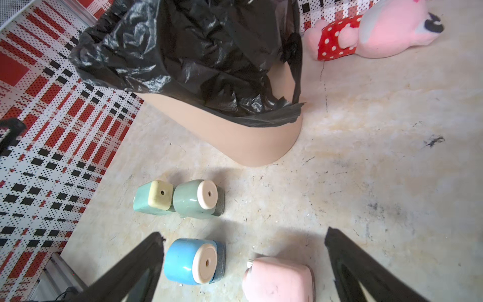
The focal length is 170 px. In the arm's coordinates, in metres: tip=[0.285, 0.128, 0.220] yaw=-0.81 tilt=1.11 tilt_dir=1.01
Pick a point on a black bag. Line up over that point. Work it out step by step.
Black bag: at (197, 51)
Going straight down, the gripper lands at: (306, 261)
Gap right in the picture ≈ -0.023 m
Gap up in the picture ≈ 0.131 m
Picture right, in the arm's axes = (cos(yaw), sin(yaw)) = (cos(-0.81), sin(-0.81)) = (0.689, -0.724)
Picture up, in the arm's axes = (-sin(yaw), cos(yaw)) = (0.724, 0.689)
Move = gap right × picture right + gap up × picture up = -0.023 × (0.689, -0.724) + 0.131 × (0.724, 0.689) = (0.079, 0.107) m
Target = tip + move = (0.285, 0.128) + (0.079, 0.107) = (0.364, 0.235) m
Distance to move = √(0.079² + 0.107²) = 0.133 m
Already lined up (within 0.02 m)? 0.133 ≥ 0.02, so no
